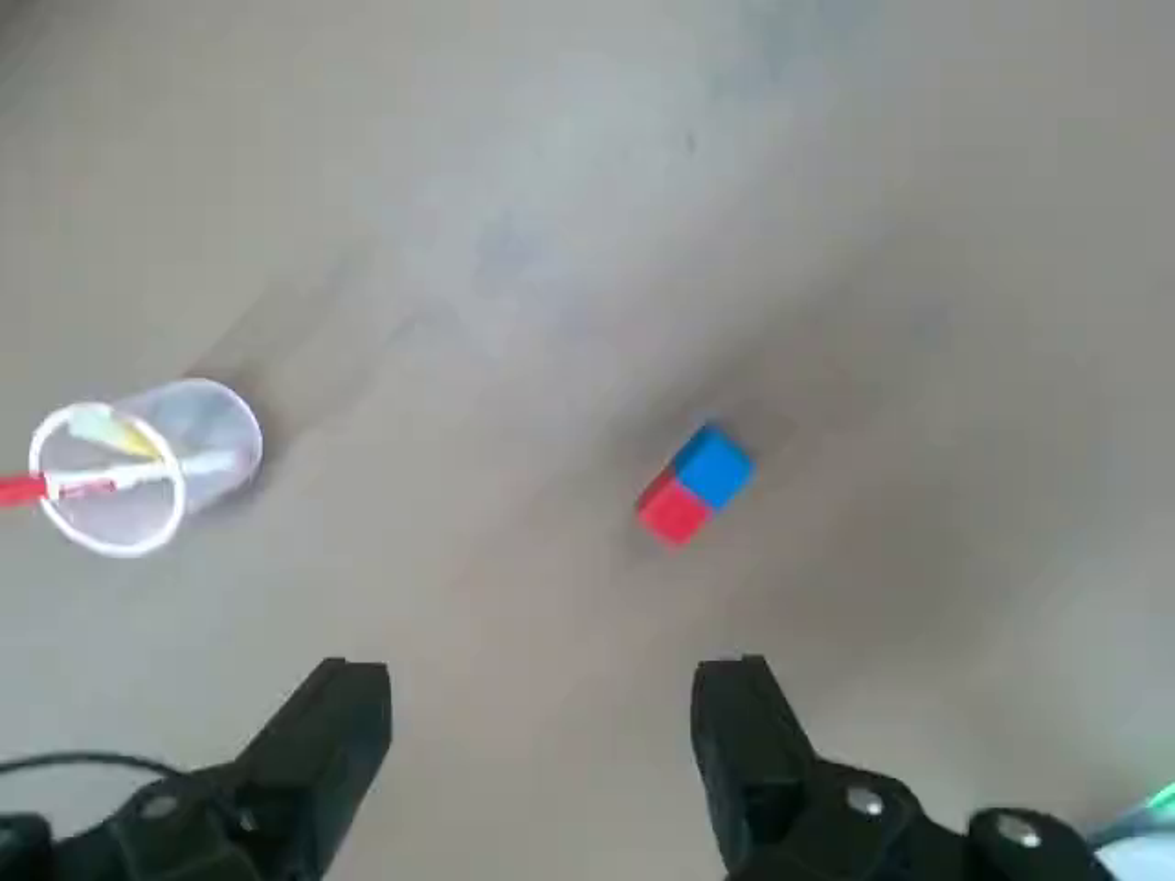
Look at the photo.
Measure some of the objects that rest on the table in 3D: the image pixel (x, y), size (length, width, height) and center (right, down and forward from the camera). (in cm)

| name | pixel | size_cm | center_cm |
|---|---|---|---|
| clear plastic cup | [184, 419] | [10.4, 9.7, 7.8] | [-27.7, 1.5, 45.9] |
| blue cube | [711, 467] | [4.1, 3.8, 4.0] | [8.0, 1.4, 45.5] |
| red cube | [667, 507] | [3.7, 3.5, 4.1] | [5.5, 4.0, 46.3] |

